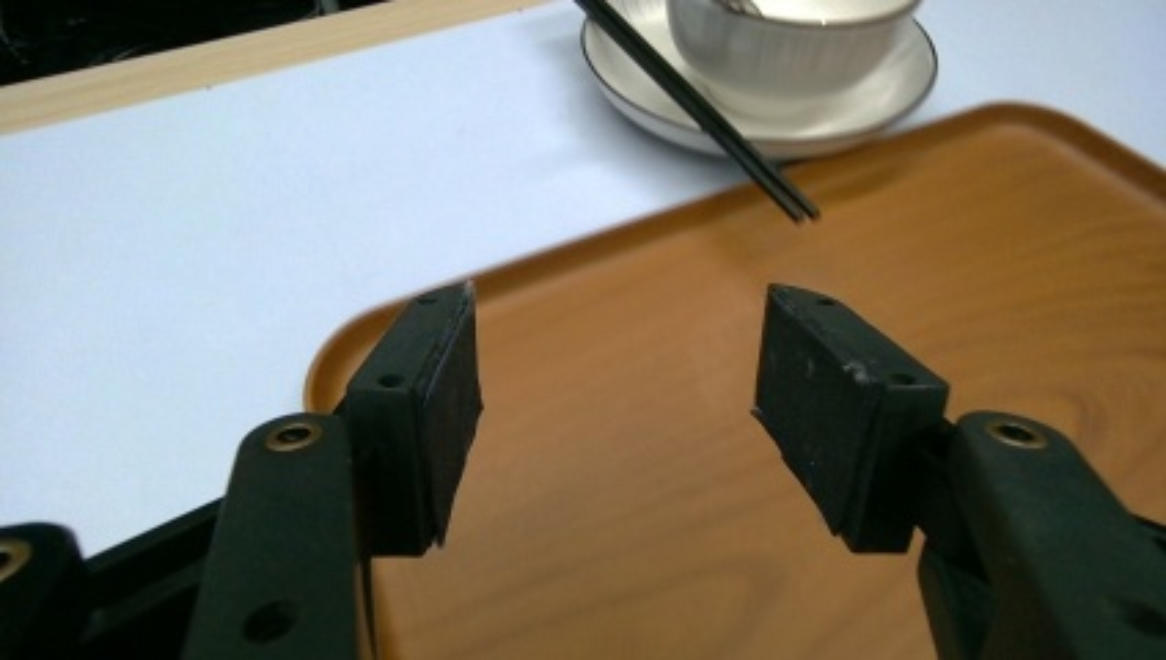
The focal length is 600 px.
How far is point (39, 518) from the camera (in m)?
0.190
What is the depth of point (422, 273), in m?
0.255
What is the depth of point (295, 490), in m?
0.063
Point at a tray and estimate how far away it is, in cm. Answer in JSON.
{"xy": [642, 548], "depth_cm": 18.2}
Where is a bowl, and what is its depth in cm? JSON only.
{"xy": [779, 53], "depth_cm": 25.0}
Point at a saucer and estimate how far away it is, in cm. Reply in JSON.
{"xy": [804, 138], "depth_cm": 26.7}
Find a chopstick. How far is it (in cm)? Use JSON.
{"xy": [763, 171], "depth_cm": 24.3}
